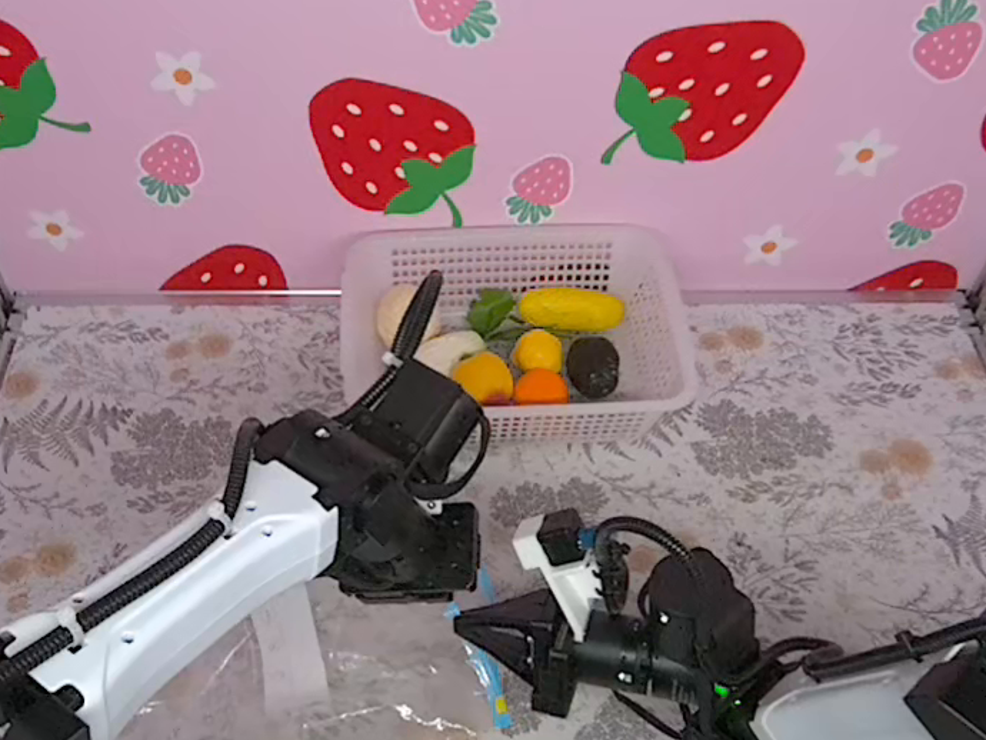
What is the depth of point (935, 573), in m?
1.01
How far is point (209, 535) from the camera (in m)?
0.54
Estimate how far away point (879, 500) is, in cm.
106.8
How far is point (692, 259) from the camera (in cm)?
114.9
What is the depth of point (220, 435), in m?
1.11
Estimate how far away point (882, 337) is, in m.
1.21
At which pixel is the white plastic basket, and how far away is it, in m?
(640, 263), 1.150 m
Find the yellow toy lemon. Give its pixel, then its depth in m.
(538, 352), 1.130 m
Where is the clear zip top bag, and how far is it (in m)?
(363, 683), 0.938 m
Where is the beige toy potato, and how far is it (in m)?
(390, 307), 1.158 m
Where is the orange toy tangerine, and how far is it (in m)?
(538, 385), 1.110 m
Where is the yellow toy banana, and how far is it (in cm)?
(559, 309), 116.8 cm
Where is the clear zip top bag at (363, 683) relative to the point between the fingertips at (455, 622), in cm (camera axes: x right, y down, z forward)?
-8.1, 7.7, 10.3
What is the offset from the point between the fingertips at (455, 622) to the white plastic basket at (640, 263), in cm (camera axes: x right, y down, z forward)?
21.0, -32.8, 31.5
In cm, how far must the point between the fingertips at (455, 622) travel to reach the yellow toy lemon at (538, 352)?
38.5
